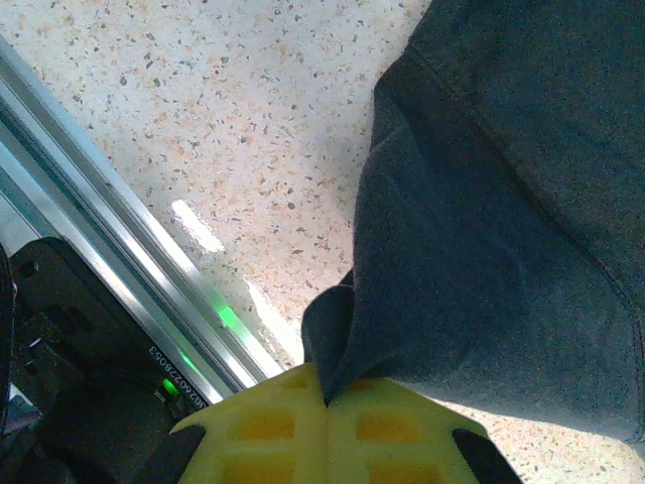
- Does the spot at (583,291) or the rail at pixel (120,251) sit farther from the camera?
- The rail at pixel (120,251)
- Length of the straight line joining the spot at (583,291) and the rail at pixel (120,251) in metres?
- 0.237 metres
- What distance is the spot at (466,151) from the camera at in metres?
- 0.176 metres
- The spot at (433,174) is how far from the camera in metres?
- 0.166 metres
